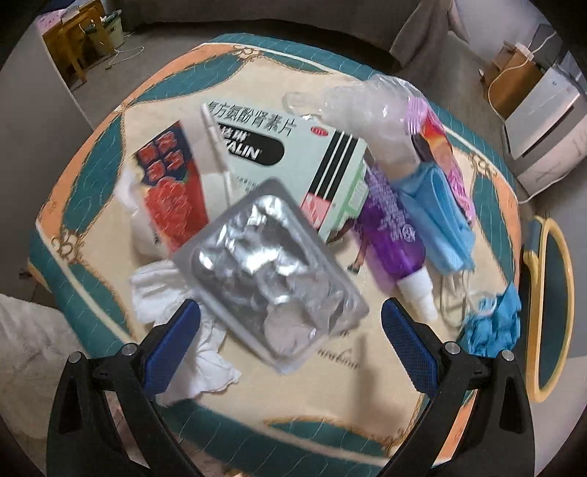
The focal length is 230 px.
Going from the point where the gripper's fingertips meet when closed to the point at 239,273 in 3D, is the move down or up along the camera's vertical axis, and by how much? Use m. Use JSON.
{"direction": "up", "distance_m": 0.021}

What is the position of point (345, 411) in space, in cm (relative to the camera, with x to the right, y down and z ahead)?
(3.6, 11.1, 11.2)

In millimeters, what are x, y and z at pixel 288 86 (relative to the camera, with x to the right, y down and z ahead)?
(-2, -163, 199)

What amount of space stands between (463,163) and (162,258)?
11.45 inches

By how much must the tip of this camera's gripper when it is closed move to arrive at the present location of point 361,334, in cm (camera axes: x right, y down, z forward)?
(4.5, 2.4, 0.3)

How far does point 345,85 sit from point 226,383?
29.3 cm

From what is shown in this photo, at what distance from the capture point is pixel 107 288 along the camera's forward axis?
0.122 meters

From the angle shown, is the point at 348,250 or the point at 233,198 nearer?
the point at 233,198

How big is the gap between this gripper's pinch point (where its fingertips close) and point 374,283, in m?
0.058

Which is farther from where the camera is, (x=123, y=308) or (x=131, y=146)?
(x=131, y=146)

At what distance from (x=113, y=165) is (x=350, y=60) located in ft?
0.981

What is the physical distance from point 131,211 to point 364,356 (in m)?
0.163

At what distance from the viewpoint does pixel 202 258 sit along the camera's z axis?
0.104 m

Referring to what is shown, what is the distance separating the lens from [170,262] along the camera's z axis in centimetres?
11.5

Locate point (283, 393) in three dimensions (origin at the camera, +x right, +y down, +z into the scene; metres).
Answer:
(-0.004, 0.094, 0.115)

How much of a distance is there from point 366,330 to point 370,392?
0.147 feet

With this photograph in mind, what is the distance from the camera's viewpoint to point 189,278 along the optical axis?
0.106m

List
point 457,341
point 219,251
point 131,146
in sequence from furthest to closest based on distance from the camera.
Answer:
1. point 131,146
2. point 457,341
3. point 219,251

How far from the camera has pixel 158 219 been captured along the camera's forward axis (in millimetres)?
117

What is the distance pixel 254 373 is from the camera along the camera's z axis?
0.118 metres

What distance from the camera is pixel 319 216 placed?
12.4 centimetres

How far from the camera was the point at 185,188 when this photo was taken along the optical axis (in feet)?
0.379

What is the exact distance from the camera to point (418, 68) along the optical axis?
435 millimetres

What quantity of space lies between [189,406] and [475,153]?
36.9 cm

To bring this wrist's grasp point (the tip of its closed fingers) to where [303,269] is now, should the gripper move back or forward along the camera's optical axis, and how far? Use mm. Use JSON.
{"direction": "back", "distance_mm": 22}

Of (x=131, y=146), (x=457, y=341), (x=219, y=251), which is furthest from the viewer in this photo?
(x=131, y=146)

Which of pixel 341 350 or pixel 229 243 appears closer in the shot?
pixel 229 243
